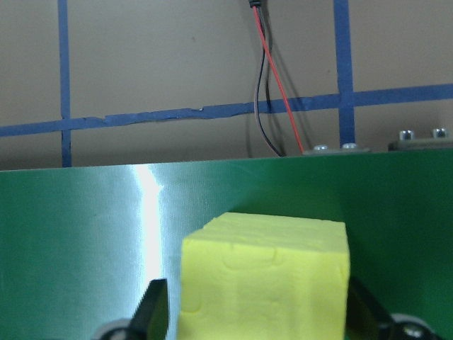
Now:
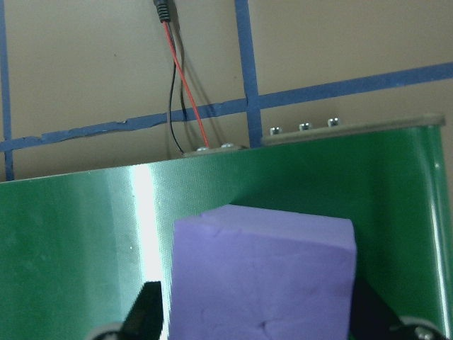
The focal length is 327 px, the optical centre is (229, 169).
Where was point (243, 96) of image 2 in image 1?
[336, 92]
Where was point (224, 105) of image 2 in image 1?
[314, 100]
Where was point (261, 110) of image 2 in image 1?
[355, 108]
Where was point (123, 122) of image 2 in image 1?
[199, 109]
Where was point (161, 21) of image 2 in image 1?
[251, 6]
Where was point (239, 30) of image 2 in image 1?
[336, 21]
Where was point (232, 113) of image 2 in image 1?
[322, 109]
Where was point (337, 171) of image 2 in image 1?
out of view
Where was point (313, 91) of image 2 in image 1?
[414, 91]
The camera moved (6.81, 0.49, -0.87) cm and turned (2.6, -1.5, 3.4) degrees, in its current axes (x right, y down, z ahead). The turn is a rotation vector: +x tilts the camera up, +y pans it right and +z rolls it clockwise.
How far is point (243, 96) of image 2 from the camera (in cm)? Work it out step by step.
In image 1: (336, 92)
Lens distortion: small
Corrected for the turn = (336, 92) rotated by (-2.6, 1.5, -3.4) degrees = (340, 100)
Shift in x = 340 - 243 = 97 px
Pixels from centre = 340 - 229 = 111 px
Depth = (focal length × move right - pixels from centre × move ahead) / shift = (327 × 6.81 - 111 × (-0.87)) / 97 = (2226.87 - (-96.57)) / 97 = 2323.44 / 97 = 24.0 cm
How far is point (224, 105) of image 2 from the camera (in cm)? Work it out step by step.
In image 1: (314, 100)
Lens distortion: small
Corrected for the turn = (314, 100) rotated by (-2.6, 1.5, -3.4) degrees = (319, 110)
Shift in x = 319 - 224 = 95 px
Pixels from centre = 319 - 229 = 90 px
Depth = (focal length × move right - pixels from centre × move ahead) / shift = (327 × 6.81 - 90 × (-0.87)) / 95 = (2226.87 - (-78.3)) / 95 = 2305.17 / 95 = 24.3 cm
